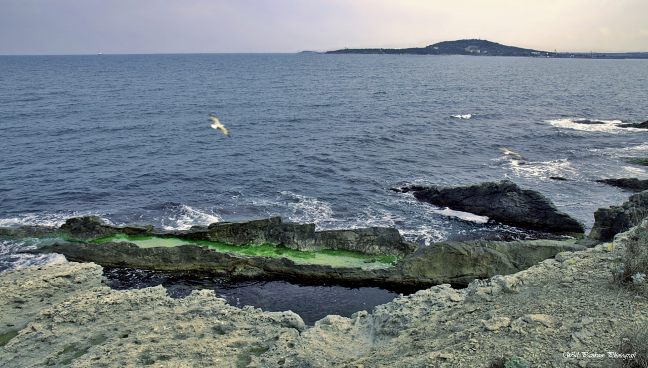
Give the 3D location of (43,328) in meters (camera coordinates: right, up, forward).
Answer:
(-10.11, -5.21, 13.86)

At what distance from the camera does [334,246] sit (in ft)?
71.6

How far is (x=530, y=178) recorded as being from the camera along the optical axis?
33906 millimetres

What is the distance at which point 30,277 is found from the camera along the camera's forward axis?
17328 millimetres

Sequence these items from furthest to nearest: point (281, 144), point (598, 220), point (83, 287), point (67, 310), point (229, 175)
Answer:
1. point (281, 144)
2. point (229, 175)
3. point (598, 220)
4. point (83, 287)
5. point (67, 310)

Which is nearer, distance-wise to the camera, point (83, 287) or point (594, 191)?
point (83, 287)

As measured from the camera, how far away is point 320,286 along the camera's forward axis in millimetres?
18875

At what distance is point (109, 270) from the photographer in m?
20.0

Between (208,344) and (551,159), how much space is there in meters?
39.3

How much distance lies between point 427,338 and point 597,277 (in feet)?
18.5

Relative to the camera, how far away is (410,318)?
13.4 metres

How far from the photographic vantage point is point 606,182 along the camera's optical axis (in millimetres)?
32562

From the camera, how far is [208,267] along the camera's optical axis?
2009 centimetres

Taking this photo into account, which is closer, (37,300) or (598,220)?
(37,300)

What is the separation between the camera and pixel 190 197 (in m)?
30.4

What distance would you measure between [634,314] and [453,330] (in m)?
4.39

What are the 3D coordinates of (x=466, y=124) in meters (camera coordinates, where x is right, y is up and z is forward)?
(21.02, 8.84, 56.97)

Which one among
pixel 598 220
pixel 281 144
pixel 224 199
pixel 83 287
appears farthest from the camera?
pixel 281 144

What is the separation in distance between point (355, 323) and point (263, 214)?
48.0 ft

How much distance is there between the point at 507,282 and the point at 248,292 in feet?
37.0

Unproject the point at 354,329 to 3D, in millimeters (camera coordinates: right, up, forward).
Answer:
(1096, -5289, 14008)

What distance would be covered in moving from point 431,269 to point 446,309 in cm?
599

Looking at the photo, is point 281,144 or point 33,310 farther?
point 281,144
